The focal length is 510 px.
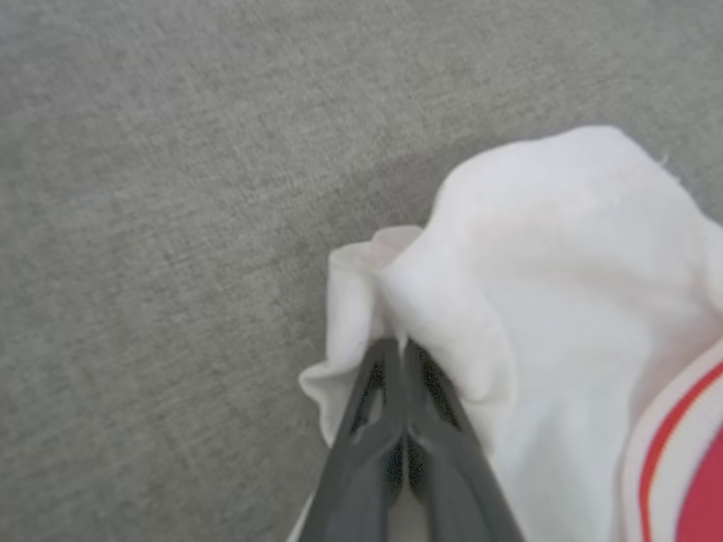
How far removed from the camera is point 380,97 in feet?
0.470

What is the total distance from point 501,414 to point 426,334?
2.6 centimetres

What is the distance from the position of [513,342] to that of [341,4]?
11.1cm

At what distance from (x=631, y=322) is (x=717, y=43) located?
13.7 centimetres

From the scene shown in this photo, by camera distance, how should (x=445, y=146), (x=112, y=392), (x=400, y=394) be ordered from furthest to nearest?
1. (x=445, y=146)
2. (x=112, y=392)
3. (x=400, y=394)

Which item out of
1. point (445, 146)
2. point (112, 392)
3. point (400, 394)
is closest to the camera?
point (400, 394)

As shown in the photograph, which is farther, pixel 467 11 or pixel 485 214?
pixel 467 11

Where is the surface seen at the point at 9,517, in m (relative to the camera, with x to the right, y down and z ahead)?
(-0.065, 0.046, 0.098)

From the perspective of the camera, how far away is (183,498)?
103mm

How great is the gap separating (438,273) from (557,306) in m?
0.036

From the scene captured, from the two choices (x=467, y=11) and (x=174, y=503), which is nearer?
(x=174, y=503)

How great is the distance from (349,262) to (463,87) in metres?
0.074

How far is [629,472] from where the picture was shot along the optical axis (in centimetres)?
11.3

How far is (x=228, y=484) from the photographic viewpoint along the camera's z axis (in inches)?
4.15

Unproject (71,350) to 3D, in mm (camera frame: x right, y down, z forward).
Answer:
(-59, 16, 109)

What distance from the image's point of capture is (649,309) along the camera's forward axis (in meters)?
0.126

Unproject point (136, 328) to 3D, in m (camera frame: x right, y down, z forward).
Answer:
(-0.047, 0.012, 0.112)

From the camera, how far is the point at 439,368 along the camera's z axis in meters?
0.094

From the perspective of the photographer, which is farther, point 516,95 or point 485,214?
point 516,95

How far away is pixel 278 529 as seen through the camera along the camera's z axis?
0.343 feet

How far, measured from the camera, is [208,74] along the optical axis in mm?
136

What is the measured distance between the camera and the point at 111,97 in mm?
129

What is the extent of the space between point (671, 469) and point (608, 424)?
0.063ft
